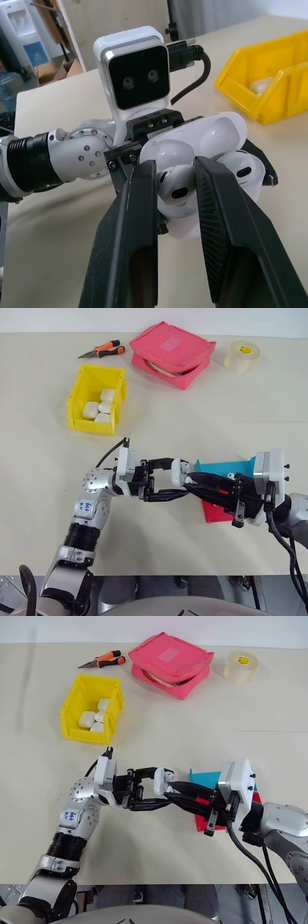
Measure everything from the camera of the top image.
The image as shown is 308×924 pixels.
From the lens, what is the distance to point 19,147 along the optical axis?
0.252m

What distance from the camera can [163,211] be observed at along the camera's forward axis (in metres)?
0.110

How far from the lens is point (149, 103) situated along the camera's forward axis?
0.188 metres

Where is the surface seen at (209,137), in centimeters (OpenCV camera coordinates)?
(2.4, -0.8, 11.1)

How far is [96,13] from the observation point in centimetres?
93.6

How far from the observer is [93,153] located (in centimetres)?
24.6

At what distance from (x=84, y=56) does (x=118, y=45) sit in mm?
935

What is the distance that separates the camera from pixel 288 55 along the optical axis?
432mm

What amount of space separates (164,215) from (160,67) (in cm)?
10.6

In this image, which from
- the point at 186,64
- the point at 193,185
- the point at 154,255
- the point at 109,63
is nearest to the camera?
the point at 154,255

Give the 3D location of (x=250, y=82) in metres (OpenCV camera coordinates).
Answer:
(0.167, -0.124, 0.432)

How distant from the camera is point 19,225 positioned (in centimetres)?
29.8

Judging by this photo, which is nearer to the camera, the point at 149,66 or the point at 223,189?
the point at 223,189

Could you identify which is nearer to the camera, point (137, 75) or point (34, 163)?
point (137, 75)

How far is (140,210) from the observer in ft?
0.216

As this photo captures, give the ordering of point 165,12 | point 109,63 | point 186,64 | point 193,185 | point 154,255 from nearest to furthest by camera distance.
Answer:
point 154,255 < point 193,185 < point 109,63 < point 186,64 < point 165,12

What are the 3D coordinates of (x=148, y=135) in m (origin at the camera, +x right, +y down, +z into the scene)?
(-0.004, -0.013, 0.177)

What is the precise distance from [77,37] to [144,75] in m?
0.923

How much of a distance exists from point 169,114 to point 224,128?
7.6 centimetres

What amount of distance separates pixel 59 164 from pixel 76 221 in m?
0.076

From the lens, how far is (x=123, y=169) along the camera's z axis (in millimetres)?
167

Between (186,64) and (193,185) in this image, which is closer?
(193,185)

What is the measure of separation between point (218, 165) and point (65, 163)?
0.639ft
